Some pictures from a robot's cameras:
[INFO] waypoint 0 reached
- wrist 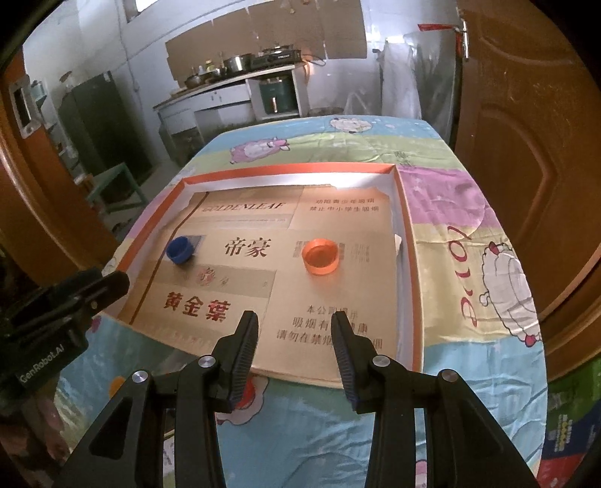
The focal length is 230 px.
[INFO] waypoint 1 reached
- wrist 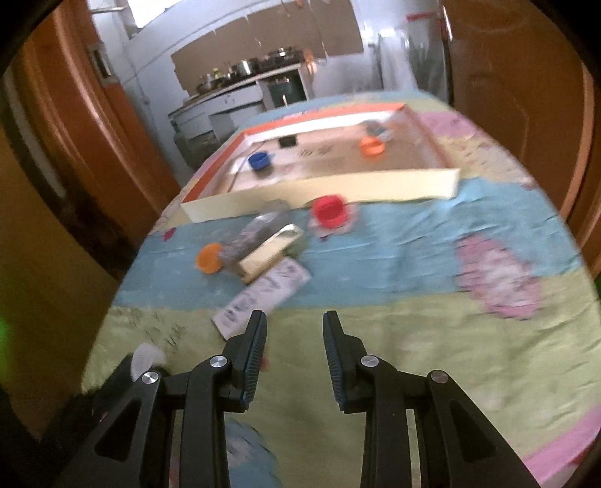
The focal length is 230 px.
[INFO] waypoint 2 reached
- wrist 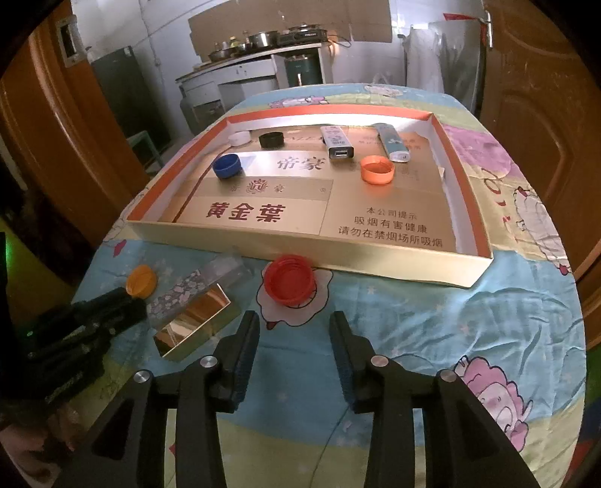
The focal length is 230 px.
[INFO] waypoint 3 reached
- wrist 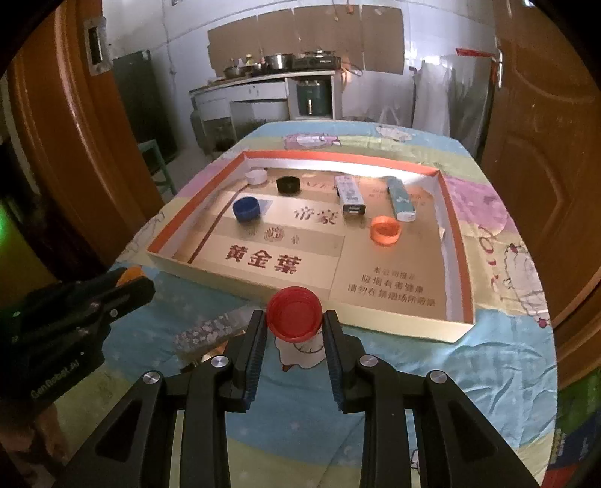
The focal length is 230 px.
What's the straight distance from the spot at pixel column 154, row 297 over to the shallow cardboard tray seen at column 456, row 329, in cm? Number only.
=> 26.8
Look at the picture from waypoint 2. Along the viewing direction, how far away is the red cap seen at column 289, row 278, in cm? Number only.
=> 14.4
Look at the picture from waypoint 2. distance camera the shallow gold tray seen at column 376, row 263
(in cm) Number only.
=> 12.7
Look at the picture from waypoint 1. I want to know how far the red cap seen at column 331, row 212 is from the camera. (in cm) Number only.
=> 19.8
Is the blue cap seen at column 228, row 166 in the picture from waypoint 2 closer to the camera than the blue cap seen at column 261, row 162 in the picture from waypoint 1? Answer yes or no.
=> Yes.
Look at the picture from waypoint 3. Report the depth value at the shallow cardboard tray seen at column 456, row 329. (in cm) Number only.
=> 12.7
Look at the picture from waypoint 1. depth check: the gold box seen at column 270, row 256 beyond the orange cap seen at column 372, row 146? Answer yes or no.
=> No.
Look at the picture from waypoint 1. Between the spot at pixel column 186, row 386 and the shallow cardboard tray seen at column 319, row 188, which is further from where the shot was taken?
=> shallow cardboard tray seen at column 319, row 188
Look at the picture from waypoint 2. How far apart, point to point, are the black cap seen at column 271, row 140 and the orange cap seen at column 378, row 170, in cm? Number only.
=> 13.2
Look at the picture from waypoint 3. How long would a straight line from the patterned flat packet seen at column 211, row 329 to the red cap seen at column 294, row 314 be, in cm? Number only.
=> 7.9
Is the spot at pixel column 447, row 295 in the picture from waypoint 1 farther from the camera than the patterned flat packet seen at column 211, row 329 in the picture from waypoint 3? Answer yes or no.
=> No.
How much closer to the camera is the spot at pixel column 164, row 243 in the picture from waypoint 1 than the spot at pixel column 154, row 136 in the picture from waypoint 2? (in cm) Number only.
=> 178.9
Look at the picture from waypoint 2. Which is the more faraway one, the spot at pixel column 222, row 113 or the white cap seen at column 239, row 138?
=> spot at pixel column 222, row 113
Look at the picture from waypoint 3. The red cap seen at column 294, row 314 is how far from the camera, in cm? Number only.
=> 11.7
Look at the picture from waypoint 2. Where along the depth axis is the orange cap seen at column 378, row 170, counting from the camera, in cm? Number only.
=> 18.5
